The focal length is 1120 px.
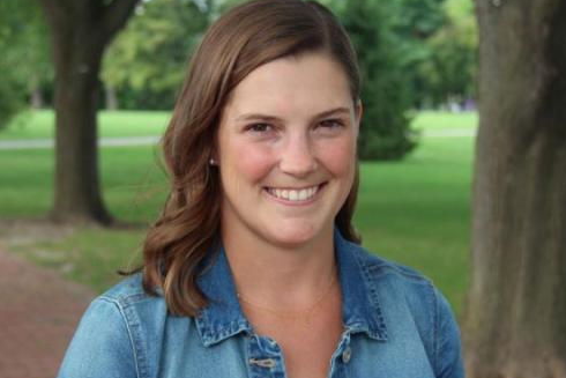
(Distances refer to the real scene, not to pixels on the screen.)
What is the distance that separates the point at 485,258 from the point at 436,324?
5215 millimetres

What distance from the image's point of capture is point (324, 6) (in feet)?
6.63

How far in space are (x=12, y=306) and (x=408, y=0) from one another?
226 ft

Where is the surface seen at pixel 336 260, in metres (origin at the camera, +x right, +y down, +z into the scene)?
(0.10, 0.13, 2.10)

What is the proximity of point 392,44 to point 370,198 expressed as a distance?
1290 centimetres

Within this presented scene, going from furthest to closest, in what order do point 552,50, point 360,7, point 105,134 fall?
point 105,134 > point 360,7 > point 552,50

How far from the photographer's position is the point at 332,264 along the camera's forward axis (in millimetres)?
2089

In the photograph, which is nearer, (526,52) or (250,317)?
(250,317)

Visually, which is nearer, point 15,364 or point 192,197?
point 192,197

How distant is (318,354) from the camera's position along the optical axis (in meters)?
1.97

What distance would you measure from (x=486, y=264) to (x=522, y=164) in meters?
0.69

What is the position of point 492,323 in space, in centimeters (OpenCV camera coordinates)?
(133, 85, 710)

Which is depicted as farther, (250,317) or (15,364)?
(15,364)

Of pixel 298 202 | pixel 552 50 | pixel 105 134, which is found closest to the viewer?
pixel 298 202

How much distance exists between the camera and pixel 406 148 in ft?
105

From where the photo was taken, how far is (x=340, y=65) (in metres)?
1.92

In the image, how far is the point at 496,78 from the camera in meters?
6.95

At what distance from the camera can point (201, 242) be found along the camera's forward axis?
1.99 m

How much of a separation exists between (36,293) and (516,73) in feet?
18.0

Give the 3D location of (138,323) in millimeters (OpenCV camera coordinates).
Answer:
(-233, 215, 1797)

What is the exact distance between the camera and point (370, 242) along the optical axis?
1423cm

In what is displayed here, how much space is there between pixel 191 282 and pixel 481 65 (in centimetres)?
548

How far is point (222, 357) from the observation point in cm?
184
